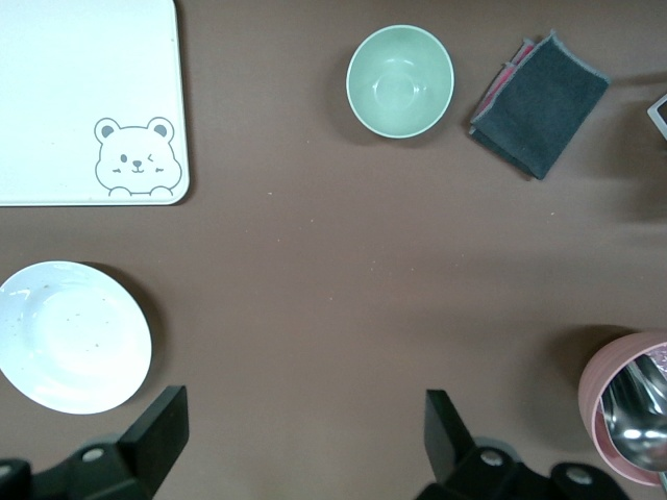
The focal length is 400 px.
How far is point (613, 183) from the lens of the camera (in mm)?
517

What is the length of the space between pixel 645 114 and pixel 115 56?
66.7 centimetres

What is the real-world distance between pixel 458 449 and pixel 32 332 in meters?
0.655

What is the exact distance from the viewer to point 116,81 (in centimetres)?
50.7

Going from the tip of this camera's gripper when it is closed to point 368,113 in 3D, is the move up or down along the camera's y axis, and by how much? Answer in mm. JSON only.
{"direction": "up", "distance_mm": 228}

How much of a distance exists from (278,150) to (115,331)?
1.142 feet

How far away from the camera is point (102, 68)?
504 millimetres

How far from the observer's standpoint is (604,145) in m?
0.508

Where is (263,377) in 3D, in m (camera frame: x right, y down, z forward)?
(-0.107, 0.184, 0.588)

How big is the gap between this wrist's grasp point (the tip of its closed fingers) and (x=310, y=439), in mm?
496

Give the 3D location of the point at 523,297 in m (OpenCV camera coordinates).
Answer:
(0.257, 0.063, 0.551)

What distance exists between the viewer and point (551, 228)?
0.531 meters

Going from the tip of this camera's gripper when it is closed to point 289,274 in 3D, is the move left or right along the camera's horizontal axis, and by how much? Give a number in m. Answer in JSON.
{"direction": "left", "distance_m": 0.054}

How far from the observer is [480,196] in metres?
0.525

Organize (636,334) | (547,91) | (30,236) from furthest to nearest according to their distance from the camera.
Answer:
1. (30,236)
2. (636,334)
3. (547,91)

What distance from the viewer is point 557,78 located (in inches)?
18.97

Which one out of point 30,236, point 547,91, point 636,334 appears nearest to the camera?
point 547,91

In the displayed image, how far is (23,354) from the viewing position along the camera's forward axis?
22.42 inches

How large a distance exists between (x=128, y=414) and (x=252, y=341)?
23.1cm

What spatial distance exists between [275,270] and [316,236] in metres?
0.073

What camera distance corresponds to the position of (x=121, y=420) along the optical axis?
609 millimetres

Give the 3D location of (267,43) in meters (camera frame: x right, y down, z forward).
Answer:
(-0.085, -0.257, 0.494)

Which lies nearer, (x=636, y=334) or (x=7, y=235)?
(x=636, y=334)

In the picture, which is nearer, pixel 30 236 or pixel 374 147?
pixel 374 147

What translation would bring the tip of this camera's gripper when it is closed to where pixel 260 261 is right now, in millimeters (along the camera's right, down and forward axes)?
(-93, -46, 388)

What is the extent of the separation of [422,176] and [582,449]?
47.5 centimetres

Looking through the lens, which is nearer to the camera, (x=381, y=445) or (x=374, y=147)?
(x=374, y=147)
